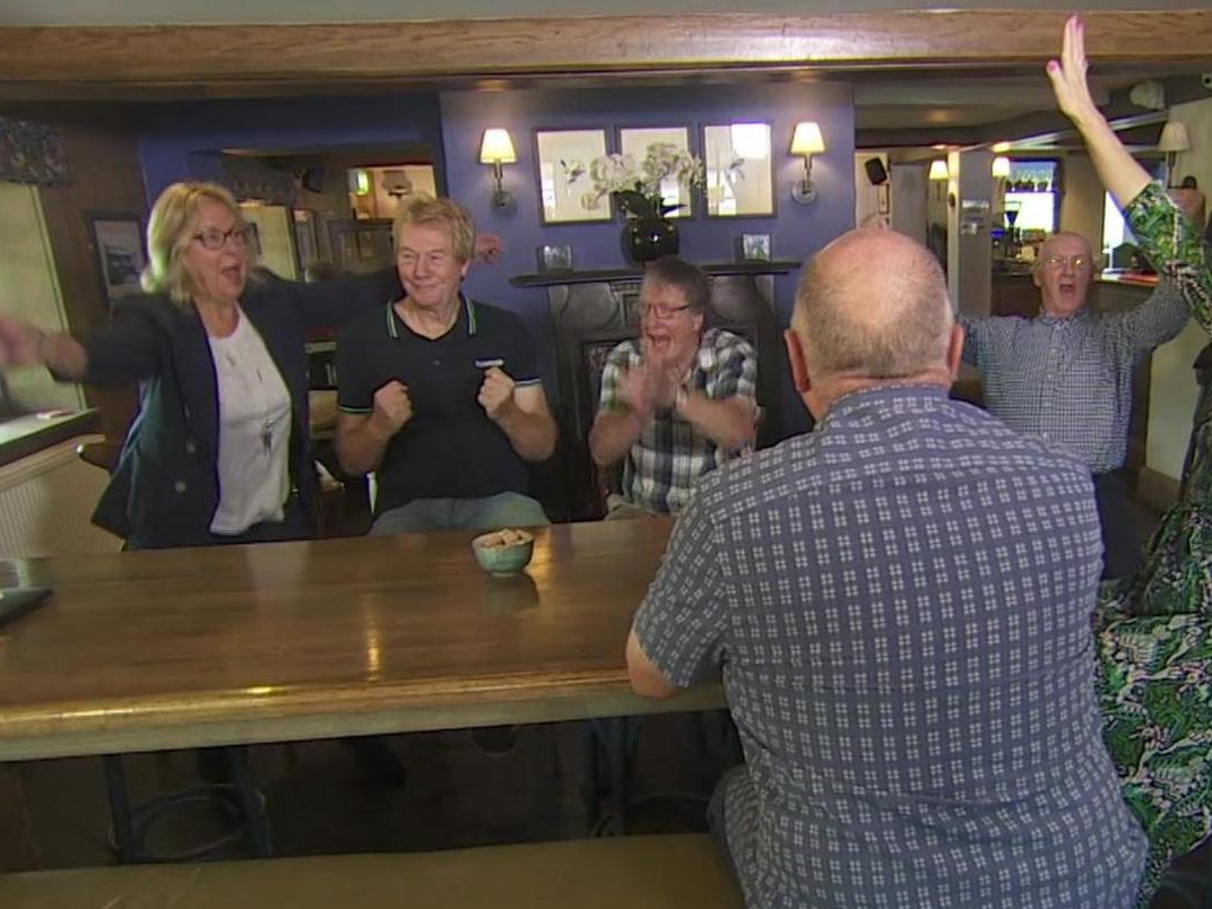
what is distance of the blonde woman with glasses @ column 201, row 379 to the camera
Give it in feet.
around 7.5 feet
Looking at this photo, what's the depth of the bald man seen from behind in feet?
around 3.9 feet
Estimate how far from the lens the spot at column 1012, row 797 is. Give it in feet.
around 4.1 feet
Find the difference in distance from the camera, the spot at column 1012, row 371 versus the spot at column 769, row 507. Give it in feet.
around 4.6 feet
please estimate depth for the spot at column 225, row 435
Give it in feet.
around 7.8 feet
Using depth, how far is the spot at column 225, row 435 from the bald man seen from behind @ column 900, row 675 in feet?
around 5.3 feet
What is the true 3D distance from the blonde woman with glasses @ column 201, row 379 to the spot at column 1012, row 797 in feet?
around 5.5 feet
